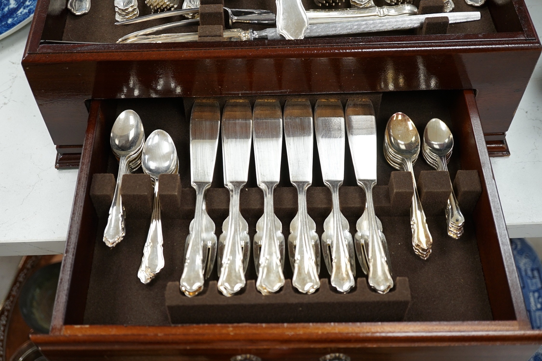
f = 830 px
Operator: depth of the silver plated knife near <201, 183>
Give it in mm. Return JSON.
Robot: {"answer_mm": 864}
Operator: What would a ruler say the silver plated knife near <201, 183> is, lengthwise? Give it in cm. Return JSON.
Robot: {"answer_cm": 20.0}
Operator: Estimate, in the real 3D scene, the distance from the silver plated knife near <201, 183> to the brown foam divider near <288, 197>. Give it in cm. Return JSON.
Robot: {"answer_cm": 9.2}
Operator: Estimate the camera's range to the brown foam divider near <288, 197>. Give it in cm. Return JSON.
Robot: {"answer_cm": 85.4}
